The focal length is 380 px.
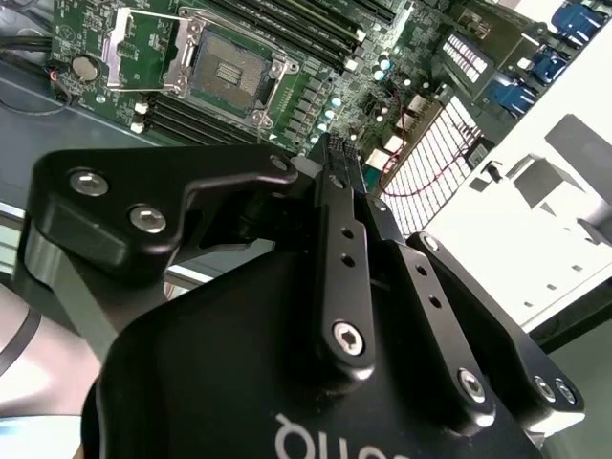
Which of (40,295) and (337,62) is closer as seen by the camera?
(40,295)

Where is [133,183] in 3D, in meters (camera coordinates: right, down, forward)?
(-0.036, -0.010, 0.081)

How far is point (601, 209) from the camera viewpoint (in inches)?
15.93

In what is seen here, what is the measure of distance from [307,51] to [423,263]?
25.3cm

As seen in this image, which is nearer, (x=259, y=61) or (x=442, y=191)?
(x=442, y=191)

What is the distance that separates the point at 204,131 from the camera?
356 millimetres

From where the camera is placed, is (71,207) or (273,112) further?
(273,112)

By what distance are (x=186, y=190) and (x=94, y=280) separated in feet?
0.091

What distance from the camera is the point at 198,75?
321 millimetres

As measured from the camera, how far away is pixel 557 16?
0.608 feet

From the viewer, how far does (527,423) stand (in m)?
0.089

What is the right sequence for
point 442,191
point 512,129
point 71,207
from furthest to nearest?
1. point 442,191
2. point 512,129
3. point 71,207

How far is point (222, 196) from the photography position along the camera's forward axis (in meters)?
0.100

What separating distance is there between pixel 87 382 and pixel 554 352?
2.140 meters

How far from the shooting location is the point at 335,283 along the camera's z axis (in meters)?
0.081

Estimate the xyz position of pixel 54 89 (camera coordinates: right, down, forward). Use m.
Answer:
(-0.225, -0.125, 0.337)

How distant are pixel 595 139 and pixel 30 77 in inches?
19.56

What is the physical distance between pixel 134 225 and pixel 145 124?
30.9 cm

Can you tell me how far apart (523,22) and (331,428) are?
0.761ft

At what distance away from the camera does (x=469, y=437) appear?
74 mm

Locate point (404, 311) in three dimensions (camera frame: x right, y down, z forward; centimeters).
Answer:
(2.5, 2.1, 9.4)

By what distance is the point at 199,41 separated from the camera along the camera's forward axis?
30.4cm

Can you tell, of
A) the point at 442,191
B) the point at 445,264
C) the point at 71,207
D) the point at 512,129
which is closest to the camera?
the point at 71,207
